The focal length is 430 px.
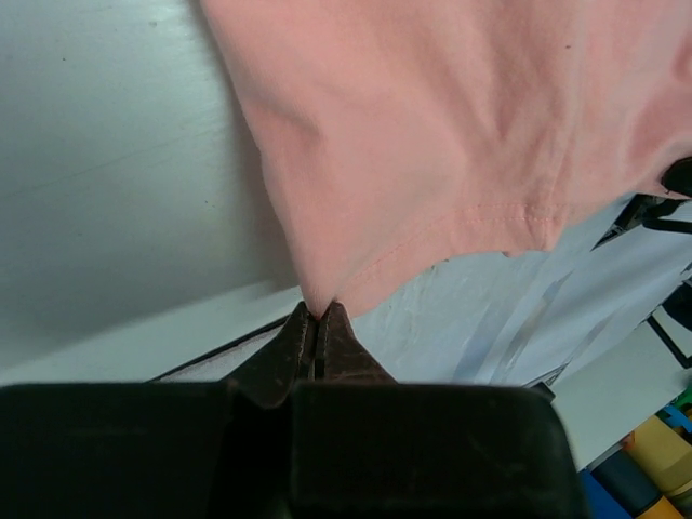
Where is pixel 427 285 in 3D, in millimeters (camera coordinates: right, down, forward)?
(47, 12, 222)

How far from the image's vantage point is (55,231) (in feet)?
0.35

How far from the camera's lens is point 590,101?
15.6cm

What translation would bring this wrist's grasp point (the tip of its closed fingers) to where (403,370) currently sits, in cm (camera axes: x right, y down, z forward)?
(5.3, 6.1, 16.0)

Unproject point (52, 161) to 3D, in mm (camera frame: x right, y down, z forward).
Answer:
(-64, -23, 95)

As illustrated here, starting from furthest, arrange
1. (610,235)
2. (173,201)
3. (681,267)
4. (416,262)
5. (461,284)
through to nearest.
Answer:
(681,267)
(610,235)
(461,284)
(416,262)
(173,201)

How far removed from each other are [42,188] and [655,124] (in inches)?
8.93

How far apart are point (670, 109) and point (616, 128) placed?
31mm

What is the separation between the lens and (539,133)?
15.0cm

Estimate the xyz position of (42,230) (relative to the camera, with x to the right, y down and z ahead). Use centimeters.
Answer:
(-7.3, -0.8, 10.4)

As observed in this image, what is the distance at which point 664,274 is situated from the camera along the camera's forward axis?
58.5 cm

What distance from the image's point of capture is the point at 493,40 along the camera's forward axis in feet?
0.41

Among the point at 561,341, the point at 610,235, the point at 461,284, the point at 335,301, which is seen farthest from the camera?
the point at 561,341

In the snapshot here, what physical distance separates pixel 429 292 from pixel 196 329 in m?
0.12

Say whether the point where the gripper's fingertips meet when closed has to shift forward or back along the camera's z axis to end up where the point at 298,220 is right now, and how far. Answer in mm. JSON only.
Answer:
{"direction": "back", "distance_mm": 29}

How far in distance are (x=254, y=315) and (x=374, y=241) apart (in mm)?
60

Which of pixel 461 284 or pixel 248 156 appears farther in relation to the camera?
pixel 461 284

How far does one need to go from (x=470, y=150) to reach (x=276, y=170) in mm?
74

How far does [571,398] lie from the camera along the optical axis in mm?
2098

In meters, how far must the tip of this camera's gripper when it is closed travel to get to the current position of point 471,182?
0.07

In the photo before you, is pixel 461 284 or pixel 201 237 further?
pixel 461 284

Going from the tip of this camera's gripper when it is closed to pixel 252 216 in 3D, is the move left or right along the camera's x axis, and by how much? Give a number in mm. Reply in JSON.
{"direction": "left", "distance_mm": 22}

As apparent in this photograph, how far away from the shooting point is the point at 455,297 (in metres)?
0.26

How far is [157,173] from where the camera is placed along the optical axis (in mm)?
110

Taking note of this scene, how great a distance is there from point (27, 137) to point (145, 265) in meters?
0.05

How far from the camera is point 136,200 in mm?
112

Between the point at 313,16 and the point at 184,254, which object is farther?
the point at 184,254
